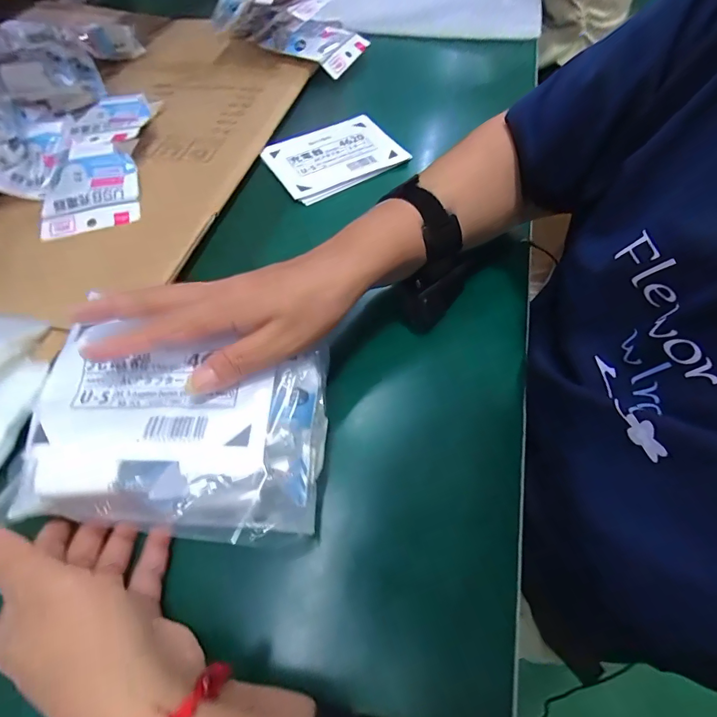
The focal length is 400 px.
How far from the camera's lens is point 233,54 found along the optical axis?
597mm

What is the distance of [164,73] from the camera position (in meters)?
0.588

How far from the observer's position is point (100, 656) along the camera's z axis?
155 mm

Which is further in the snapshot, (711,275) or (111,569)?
(111,569)

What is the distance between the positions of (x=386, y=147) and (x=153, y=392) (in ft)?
1.280

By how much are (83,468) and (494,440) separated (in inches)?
10.56

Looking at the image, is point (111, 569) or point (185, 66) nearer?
point (111, 569)

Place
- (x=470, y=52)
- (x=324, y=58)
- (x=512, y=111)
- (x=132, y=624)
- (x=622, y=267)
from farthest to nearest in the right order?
1. (x=470, y=52)
2. (x=324, y=58)
3. (x=512, y=111)
4. (x=622, y=267)
5. (x=132, y=624)

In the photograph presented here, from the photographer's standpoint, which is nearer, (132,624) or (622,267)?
(132,624)

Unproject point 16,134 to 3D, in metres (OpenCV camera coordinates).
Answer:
(-0.380, -0.248, 0.442)

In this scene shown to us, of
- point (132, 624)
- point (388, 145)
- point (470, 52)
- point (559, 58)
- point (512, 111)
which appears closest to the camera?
point (132, 624)

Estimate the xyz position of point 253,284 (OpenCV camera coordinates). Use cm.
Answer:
(-6.3, -4.4, 24.0)

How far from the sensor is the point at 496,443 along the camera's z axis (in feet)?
0.986

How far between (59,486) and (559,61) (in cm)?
108.3

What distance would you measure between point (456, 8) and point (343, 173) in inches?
18.87

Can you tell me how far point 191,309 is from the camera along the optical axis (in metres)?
0.237

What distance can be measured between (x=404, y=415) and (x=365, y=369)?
0.050 metres

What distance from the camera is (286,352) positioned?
0.239 metres

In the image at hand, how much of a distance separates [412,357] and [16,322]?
32.7cm

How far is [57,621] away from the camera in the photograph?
0.520 feet

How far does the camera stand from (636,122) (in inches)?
8.77

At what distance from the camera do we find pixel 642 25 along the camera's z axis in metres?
0.223

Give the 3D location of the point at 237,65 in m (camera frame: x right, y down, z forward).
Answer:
(-0.176, -0.426, 0.579)
